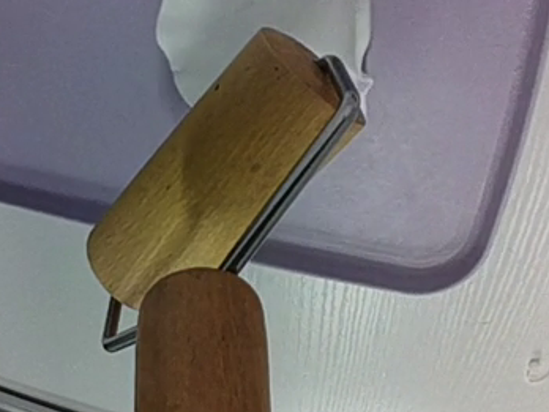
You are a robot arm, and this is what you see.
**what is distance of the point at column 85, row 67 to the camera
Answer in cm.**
25.1 centimeters

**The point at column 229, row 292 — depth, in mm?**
99 millimeters

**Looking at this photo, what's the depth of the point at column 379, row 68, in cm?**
23.0 centimeters

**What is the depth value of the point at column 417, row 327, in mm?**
287 millimeters

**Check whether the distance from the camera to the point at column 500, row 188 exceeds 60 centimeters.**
No

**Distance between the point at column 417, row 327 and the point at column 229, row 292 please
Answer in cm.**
21.3 centimeters

